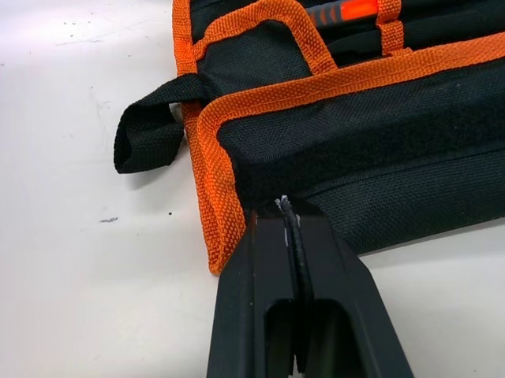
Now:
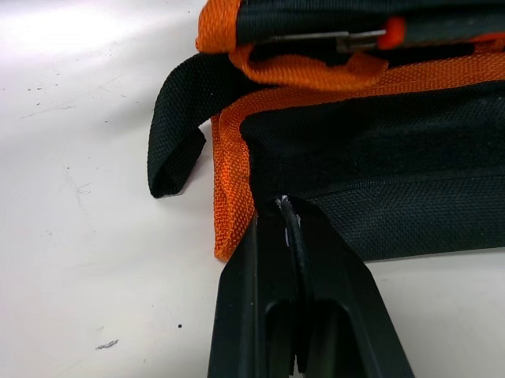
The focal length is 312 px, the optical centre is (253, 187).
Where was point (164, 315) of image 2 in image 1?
[157, 204]
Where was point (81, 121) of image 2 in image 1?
[107, 53]
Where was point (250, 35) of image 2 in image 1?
moved
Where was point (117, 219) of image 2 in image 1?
hidden
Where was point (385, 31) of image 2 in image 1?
moved
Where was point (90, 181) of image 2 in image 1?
[109, 100]
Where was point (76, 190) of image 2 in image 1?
[97, 105]
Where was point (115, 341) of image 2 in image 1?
[114, 218]
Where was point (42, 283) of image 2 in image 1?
[60, 170]
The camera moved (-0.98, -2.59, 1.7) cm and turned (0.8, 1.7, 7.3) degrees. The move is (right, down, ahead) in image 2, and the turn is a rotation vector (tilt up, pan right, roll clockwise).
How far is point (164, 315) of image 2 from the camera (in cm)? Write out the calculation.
Match in image 1: (157, 204)
Lens distortion: small
Corrected for the turn = (157, 204) rotated by (-0.8, -1.7, -7.3) degrees = (150, 221)
Disparity in y = 221 - 315 = -94 px
Pixels from centre = 221 - 187 = 34 px
Depth = (focal length × move down - pixels from centre × move ahead) / disparity = (312 × (-2.59) - 34 × 1.7) / (-94) = (-808.08 - 57.8) / (-94) = -865.88 / (-94) = 9.2 cm
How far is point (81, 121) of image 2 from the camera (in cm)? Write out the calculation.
Match in image 1: (107, 53)
Lens distortion: small
Corrected for the turn = (107, 53) rotated by (-0.8, -1.7, -7.3) degrees = (81, 76)
Disparity in y = 76 - 121 = -45 px
Pixels from centre = 76 - 187 = -111 px
Depth = (focal length × move down - pixels from centre × move ahead) / disparity = (312 × (-2.59) - (-111) × 1.7) / (-45) = (-808.08 - (-188.7)) / (-45) = -619.38 / (-45) = 13.8 cm
